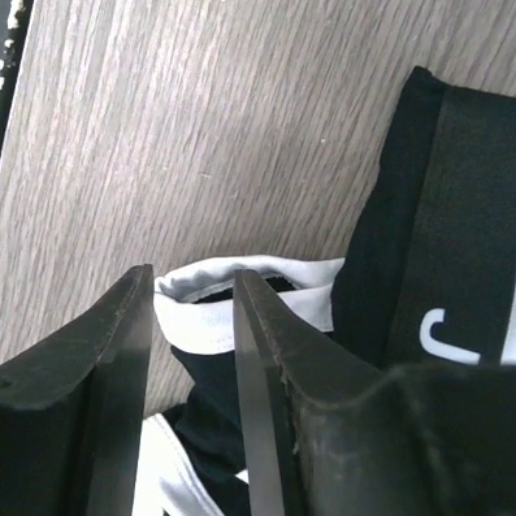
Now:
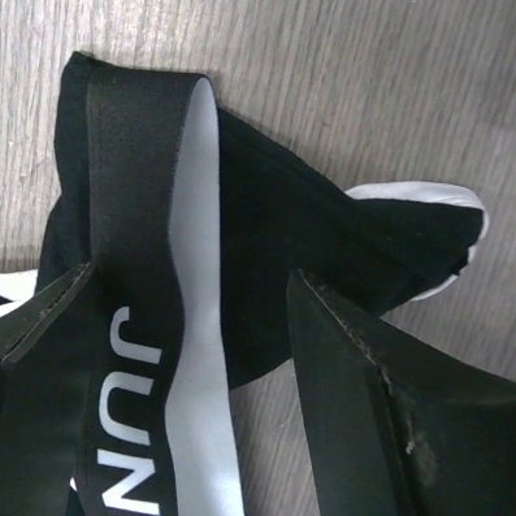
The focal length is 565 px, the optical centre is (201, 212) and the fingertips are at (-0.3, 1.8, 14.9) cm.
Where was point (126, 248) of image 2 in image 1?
[452, 256]
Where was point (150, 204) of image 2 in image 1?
[494, 218]
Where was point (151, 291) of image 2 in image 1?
[473, 299]
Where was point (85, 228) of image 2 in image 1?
[406, 230]
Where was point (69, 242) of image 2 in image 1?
[385, 241]
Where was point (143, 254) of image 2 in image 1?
[477, 262]
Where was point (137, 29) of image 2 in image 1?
[476, 53]
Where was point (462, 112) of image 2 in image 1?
out of view
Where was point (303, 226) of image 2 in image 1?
out of view
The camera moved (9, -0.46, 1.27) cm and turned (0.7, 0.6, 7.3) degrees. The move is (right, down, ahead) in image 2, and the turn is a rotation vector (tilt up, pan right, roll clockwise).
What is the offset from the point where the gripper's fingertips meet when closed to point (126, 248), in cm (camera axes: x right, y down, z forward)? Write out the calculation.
Same point in image 1: (452, 256)
Lens distortion: small
With the camera's turn undone = (452, 256) rotated by (-0.7, -0.6, -7.3) degrees = (449, 231)
Parallax in x = 449 - 126 = 323 px
Pixels from centre = 449 - 201 = 248 px
Depth = (focal length · move right - pixels from centre · move ahead) / parallax = (565 · 9 - 248 · 1.27) / 323 = (5085 - 314.96) / 323 = 4770.04 / 323 = 14.8 cm
Right of the camera = (x - centre x) · depth / focal length = (126 - 201) · 14.8 / 565 = -2.0 cm
Down from the camera = (y - centre y) · depth / focal length = (248 - 212) · 14.8 / 565 = 0.9 cm
Offset = (right, down, depth) - fingertips = (-2.0, 0.9, 14.8) - (-0.3, 1.8, 14.9) = (-1.7, -0.9, -0.1) cm
Would the fingertips close on that exact spot? maybe
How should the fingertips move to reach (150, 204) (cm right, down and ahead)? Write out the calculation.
Same point in image 1: (494, 218)
Lens distortion: small
With the camera's turn undone = (494, 218) rotated by (-0.7, -0.6, -7.3) degrees = (485, 188)
Parallax in x = 485 - 150 = 335 px
Pixels from centre = 485 - 201 = 284 px
Depth = (focal length · move right - pixels from centre · move ahead) / parallax = (565 · 9 - 284 · 1.27) / 335 = (5085 - 360.68) / 335 = 4724.32 / 335 = 14.1 cm
Right of the camera = (x - centre x) · depth / focal length = (150 - 201) · 14.1 / 565 = -1.3 cm
Down from the camera = (y - centre y) · depth / focal length = (204 - 212) · 14.1 / 565 = -0.2 cm
Offset = (right, down, depth) - fingertips = (-1.3, -0.2, 14.1) - (-0.3, 1.8, 14.9) = (-1.0, -2.0, -0.8) cm
Would the fingertips close on that exact spot? no
